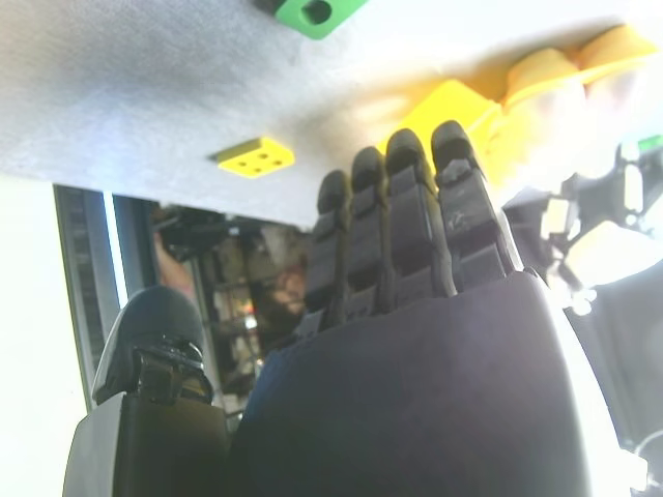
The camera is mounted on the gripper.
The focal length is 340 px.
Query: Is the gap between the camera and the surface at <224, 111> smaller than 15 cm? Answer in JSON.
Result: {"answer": false}
